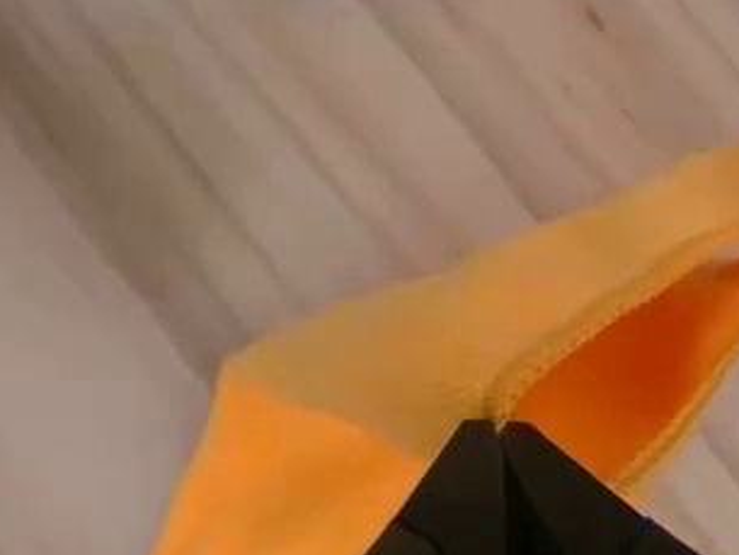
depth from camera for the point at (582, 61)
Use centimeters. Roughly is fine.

31 cm

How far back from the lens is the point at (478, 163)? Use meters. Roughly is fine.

0.31 m

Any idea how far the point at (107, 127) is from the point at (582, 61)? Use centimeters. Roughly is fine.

19 cm

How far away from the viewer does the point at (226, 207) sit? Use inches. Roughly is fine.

13 in

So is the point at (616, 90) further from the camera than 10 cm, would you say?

Yes

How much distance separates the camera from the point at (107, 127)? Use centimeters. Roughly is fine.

33 cm

